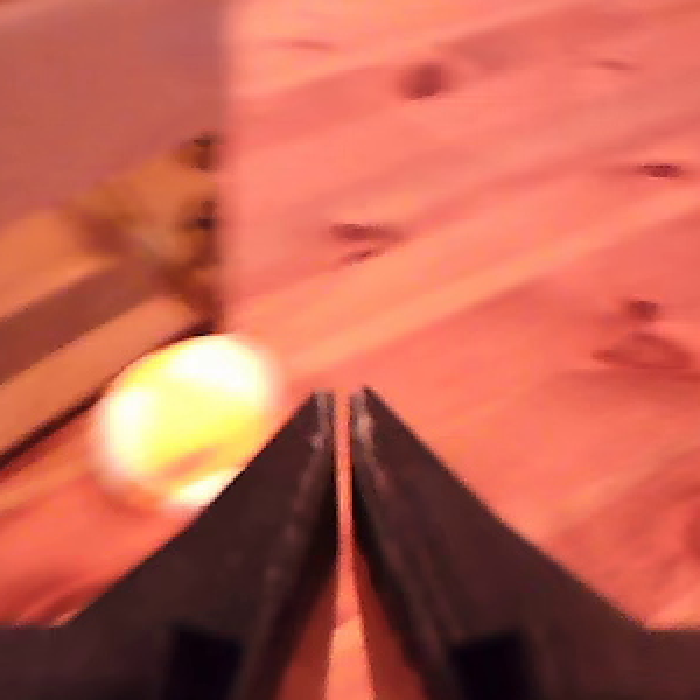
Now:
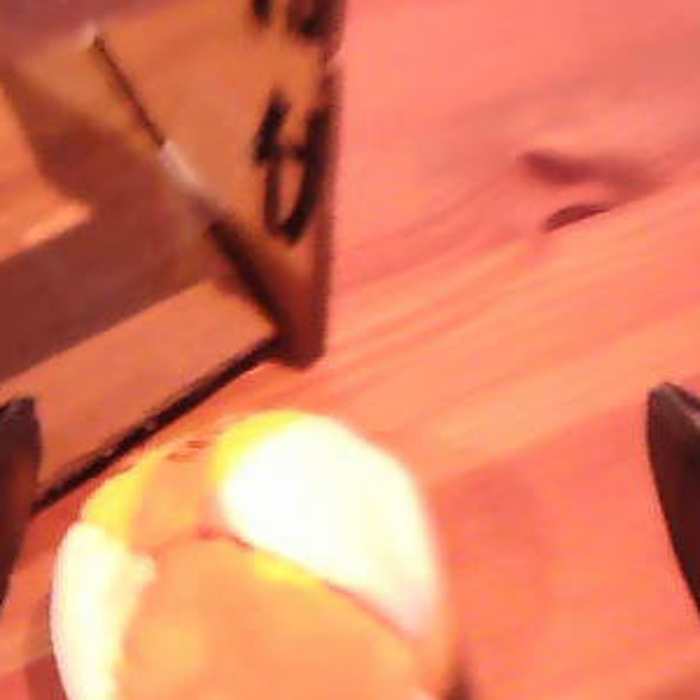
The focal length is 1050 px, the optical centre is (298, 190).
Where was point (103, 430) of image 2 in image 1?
[114, 366]
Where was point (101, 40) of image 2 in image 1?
[98, 176]
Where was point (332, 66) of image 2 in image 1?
[213, 180]
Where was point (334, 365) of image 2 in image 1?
[230, 336]
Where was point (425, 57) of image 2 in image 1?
[280, 174]
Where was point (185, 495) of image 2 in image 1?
[159, 365]
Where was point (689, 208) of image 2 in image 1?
[423, 248]
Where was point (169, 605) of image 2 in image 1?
[155, 405]
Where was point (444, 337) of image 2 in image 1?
[287, 319]
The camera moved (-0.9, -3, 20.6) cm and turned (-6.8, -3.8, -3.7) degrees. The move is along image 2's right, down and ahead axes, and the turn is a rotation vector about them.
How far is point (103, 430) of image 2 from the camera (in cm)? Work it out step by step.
Same point in image 1: (114, 366)
Lens distortion: small
Without the rotation = (114, 366) rotated by (6.8, 3.8, 3.7) degrees = (180, 229)
Disparity in y = 229 − 430 = -201 px
Pixels from centre = 229 − 190 = 39 px
Depth = (focal length × move down − pixels from centre × move ahead) / disparity = (1050 × (-3) − 39 × 20.6) / (-201) = (-3150 − 803.4) / (-201) = -3953.4 / (-201) = 19.7 cm
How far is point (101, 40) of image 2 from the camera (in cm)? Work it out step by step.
Same point in image 1: (98, 176)
Lens distortion: small
Without the rotation = (98, 176) rotated by (6.8, 3.8, 3.7) degrees = (173, 41)
Disparity in x = 173 − 101 = 72 px
Pixels from centre = 173 − 298 = -125 px
Depth = (focal length × move right − pixels from centre × move ahead) / disparity = (1050 × (-0.9) − (-125) × 20.6) / 72 = (-945 − (-2575)) / 72 = 1630 / 72 = 22.6 cm
